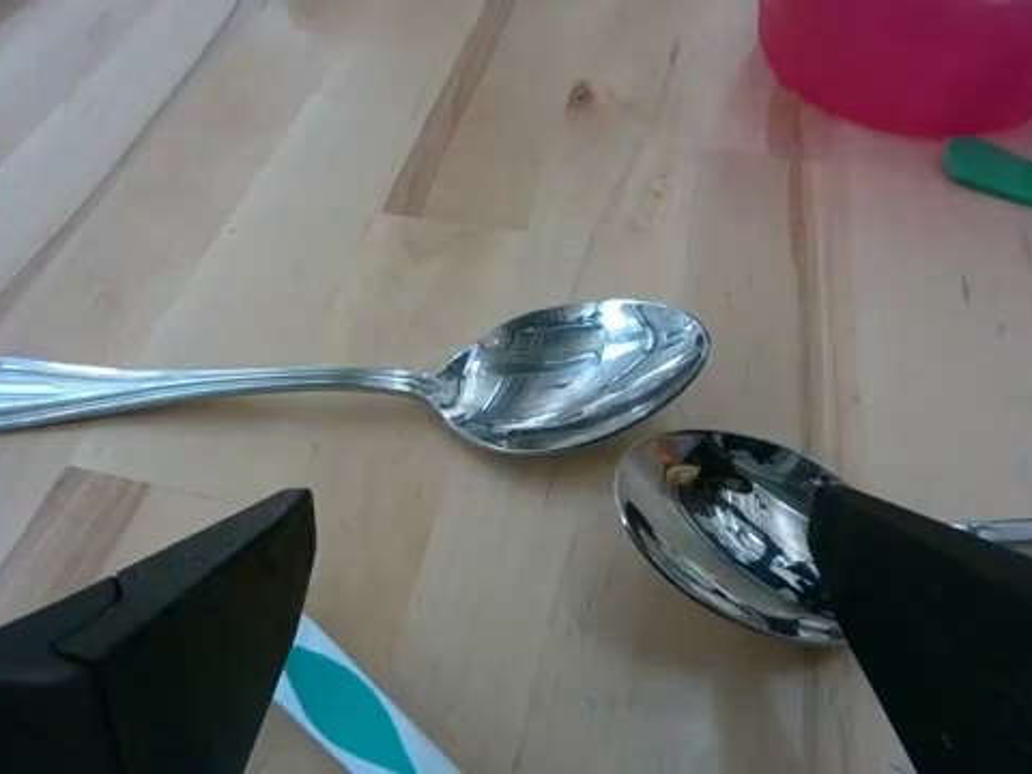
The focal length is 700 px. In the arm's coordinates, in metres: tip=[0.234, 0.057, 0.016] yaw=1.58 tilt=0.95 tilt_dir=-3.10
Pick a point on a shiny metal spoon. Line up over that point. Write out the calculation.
Shiny metal spoon: pixel (572, 373)
Going straight down, the gripper lands at: (559, 595)
Error right in the picture ≈ 0.004 m
Error up in the picture ≈ 0.044 m
Picture right, in the arm's axes = (cos(yaw), sin(yaw)) = (cos(1.58), sin(1.58)) = (-0.009, 1.000)
Picture up, in the arm's axes = (-sin(yaw), cos(yaw)) = (-1.000, -0.009)
Move = error right × picture right + error up × picture up = 0.004 × (-0.009, 1.000) + 0.044 × (-1.000, -0.009) = (-0.044, 0.004) m
Target = tip + move = (0.234, 0.057) + (-0.044, 0.004) = (0.190, 0.061) m
Length of the move = √((-0.044)² + 0.004²) = 0.044 m
Lined up before the move (within 0.02 m)? 0.044 ≥ 0.02, so no
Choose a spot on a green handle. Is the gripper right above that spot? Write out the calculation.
Green handle: pixel (983, 168)
Going straight down, the gripper lands at: (559, 595)
Error right in the picture ≈ 0.131 m
Error up in the picture ≈ 0.125 m
Picture right, in the arm's axes = (cos(yaw), sin(yaw)) = (cos(1.58), sin(1.58)) = (-0.009, 1.000)
Picture up, in the arm's axes = (-sin(yaw), cos(yaw)) = (-1.000, -0.009)
Move = error right × picture right + error up × picture up = 0.131 × (-0.009, 1.000) + 0.125 × (-1.000, -0.009) = (-0.126, 0.130) m
Target = tip + move = (0.234, 0.057) + (-0.126, 0.130) = (0.108, 0.187) m
Length of the move = √((-0.126)² + 0.130²) = 0.181 m
Lined up (within 0.02 m)? 0.181 ≥ 0.02, so no
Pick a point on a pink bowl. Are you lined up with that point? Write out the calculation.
Pink bowl: pixel (936, 67)
Going straight down, the gripper lands at: (559, 595)
Error right in the picture ≈ 0.113 m
Error up in the picture ≈ 0.141 m
Picture right, in the arm's axes = (cos(yaw), sin(yaw)) = (cos(1.58), sin(1.58)) = (-0.009, 1.000)
Picture up, in the arm's axes = (-sin(yaw), cos(yaw)) = (-1.000, -0.009)
Move = error right × picture right + error up × picture up = 0.113 × (-0.009, 1.000) + 0.141 × (-1.000, -0.009) = (-0.142, 0.112) m
Target = tip + move = (0.234, 0.057) + (-0.142, 0.112) = (0.092, 0.169) m
Length of the move = √((-0.142)² + 0.112²) = 0.181 m
Lined up (within 0.02 m)? 0.181 ≥ 0.02, so no
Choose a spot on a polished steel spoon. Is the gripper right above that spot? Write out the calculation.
Polished steel spoon: pixel (712, 486)
Going straight down, the gripper lands at: (559, 595)
Error right in the picture ≈ 0.030 m
Error up in the picture ≈ 0.015 m
Picture right, in the arm's axes = (cos(yaw), sin(yaw)) = (cos(1.58), sin(1.58)) = (-0.009, 1.000)
Picture up, in the arm's axes = (-sin(yaw), cos(yaw)) = (-1.000, -0.009)
Move = error right × picture right + error up × picture up = 0.030 × (-0.009, 1.000) + 0.015 × (-1.000, -0.009) = (-0.015, 0.030) m
Target = tip + move = (0.234, 0.057) + (-0.015, 0.030) = (0.219, 0.087) m
Length of the move = √((-0.015)² + 0.030²) = 0.034 m
Lined up (within 0.02 m)? 0.034 ≥ 0.02, so no
